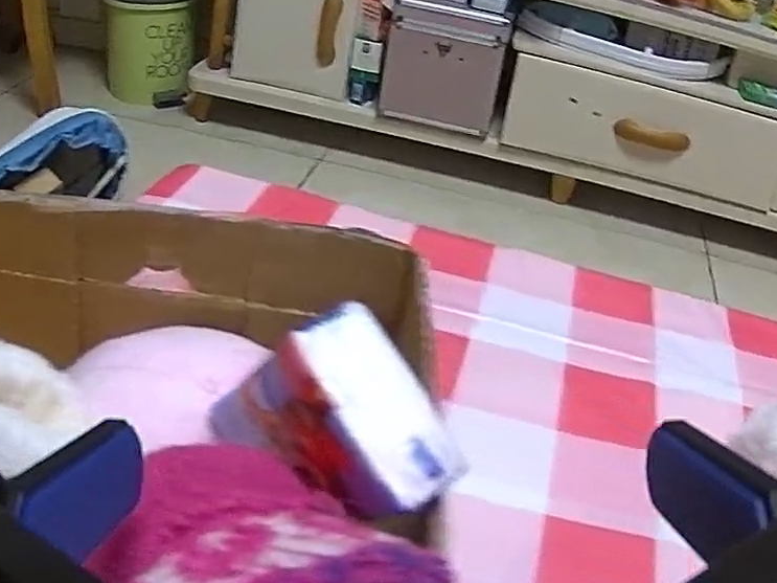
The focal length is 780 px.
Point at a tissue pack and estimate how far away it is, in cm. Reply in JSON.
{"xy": [360, 410], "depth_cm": 16.9}
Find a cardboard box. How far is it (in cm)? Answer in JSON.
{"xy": [215, 261], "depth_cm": 29.2}
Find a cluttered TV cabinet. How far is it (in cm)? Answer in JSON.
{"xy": [612, 96], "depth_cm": 123.8}
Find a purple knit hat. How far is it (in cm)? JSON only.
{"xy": [277, 558], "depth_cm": 12.7}
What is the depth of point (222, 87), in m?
1.39
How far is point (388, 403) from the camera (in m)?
0.17
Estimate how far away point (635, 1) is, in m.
1.17
